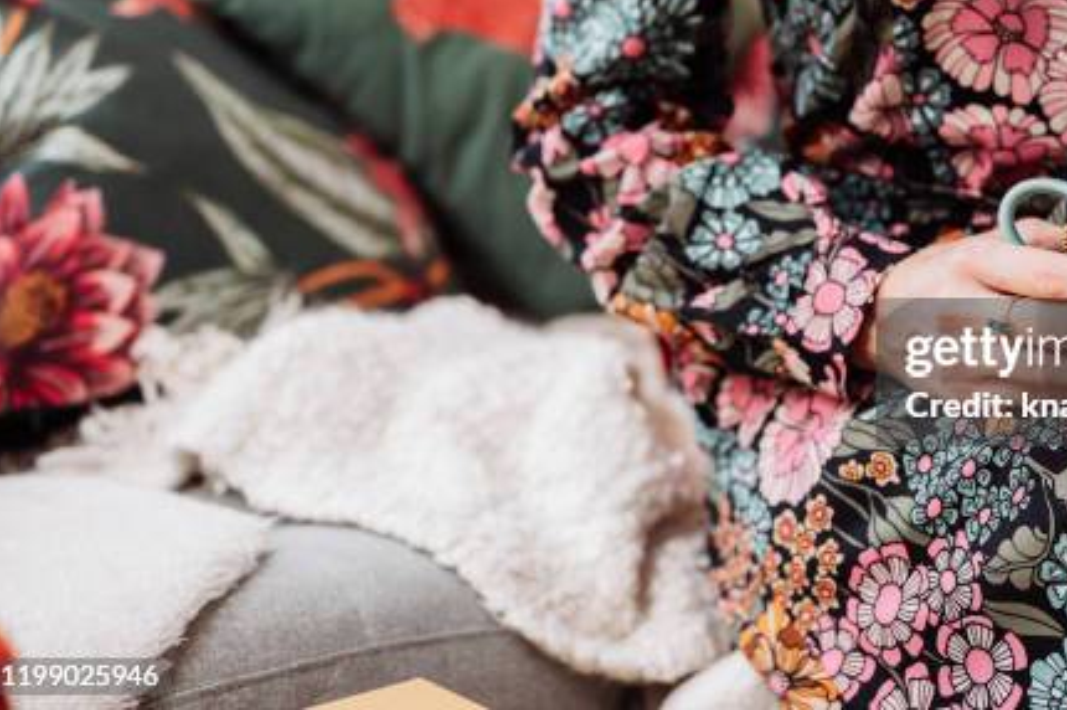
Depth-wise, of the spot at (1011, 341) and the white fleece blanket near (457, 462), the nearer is the spot at (1011, 341).
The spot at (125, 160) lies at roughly 136 cm from the camera.
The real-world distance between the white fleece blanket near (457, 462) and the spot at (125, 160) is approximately 28 cm.
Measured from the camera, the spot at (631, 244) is 113 cm away.
